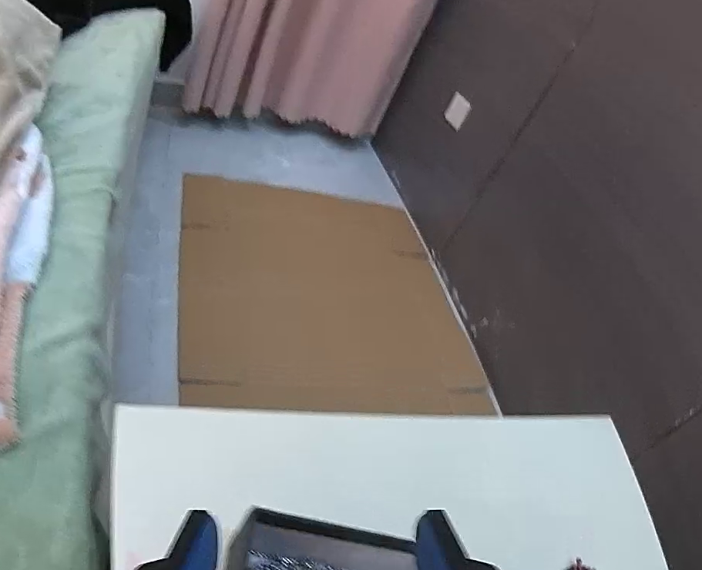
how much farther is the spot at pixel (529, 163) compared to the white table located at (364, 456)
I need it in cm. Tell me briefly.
75.9 centimeters more distance.
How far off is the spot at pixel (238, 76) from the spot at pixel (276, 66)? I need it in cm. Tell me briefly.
13.1 centimeters or so.
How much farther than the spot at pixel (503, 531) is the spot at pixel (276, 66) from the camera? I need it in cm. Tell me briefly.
Depth difference is 115.0 centimeters.
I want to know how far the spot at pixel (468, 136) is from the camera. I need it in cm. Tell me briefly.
The camera is 126.8 centimeters from the spot at pixel (468, 136).
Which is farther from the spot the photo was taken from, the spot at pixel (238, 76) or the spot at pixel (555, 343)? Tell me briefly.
The spot at pixel (238, 76) is further away.
